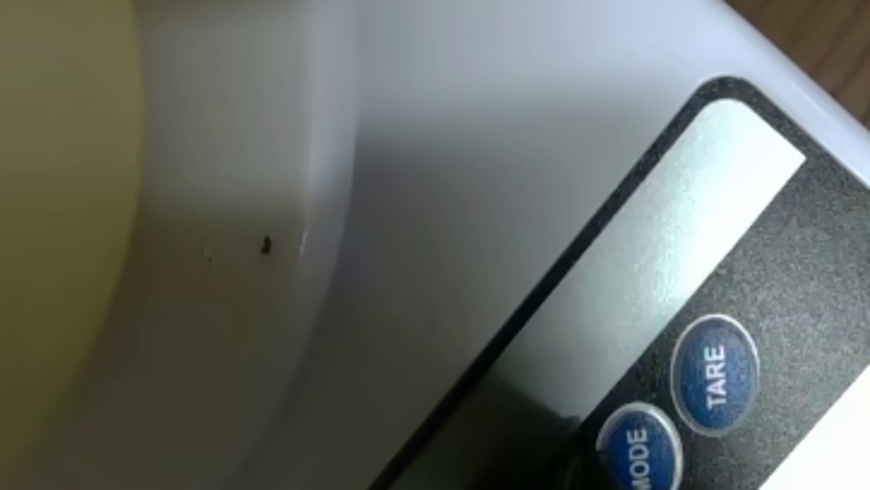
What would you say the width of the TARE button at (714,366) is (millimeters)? 11 millimeters
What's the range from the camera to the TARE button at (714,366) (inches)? 3.8 inches
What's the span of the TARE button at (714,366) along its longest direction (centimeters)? 1.5 centimeters
